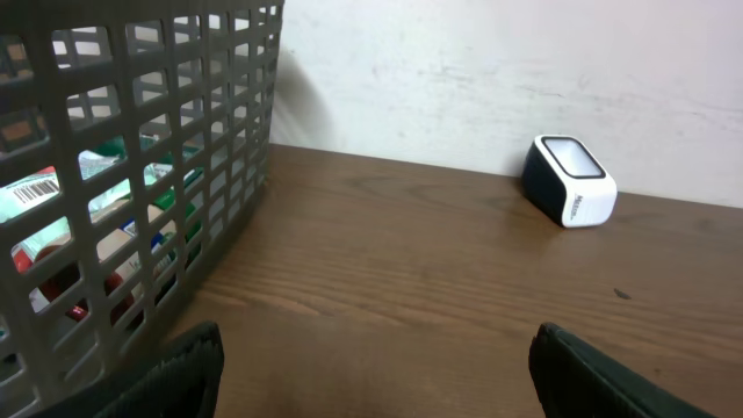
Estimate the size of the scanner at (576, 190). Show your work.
True size: about 13.6 cm
Opposite edges: (530, 150), (608, 217)
Size in the image = sqrt((608 - 530)^2 + (217 - 150)^2) = 103 px
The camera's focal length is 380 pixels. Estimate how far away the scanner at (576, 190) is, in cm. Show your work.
Depth = focal length * true size / size in the image = 380 * 13.6 / 103 = 50.2 cm
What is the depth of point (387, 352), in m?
0.295
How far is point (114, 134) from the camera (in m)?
0.167
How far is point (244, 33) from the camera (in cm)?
27.8
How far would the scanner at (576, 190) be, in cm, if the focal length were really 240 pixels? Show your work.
Depth = focal length * true size / size in the image = 240 * 13.6 / 103 = 31.7 cm
